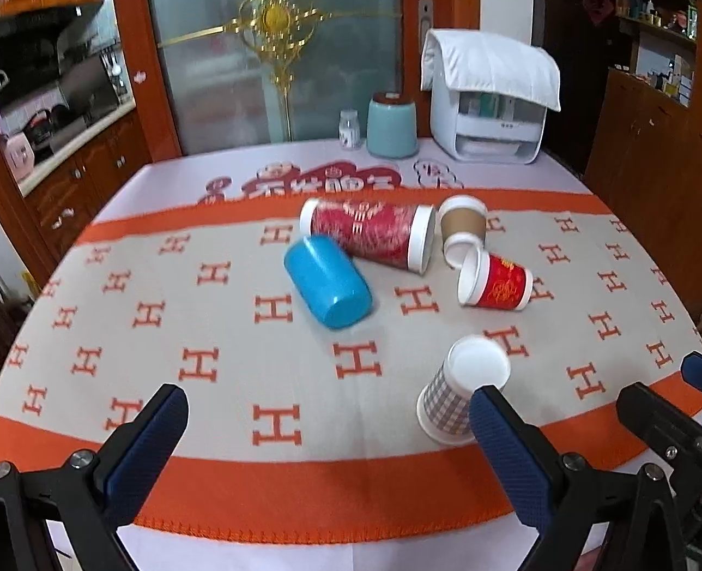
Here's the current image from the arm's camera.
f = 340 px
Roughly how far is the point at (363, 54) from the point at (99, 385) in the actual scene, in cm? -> 86.6
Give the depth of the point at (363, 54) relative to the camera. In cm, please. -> 69.1
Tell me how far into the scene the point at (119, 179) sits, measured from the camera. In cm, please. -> 160.2
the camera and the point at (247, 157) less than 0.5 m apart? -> no
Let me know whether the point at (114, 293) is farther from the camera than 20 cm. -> yes
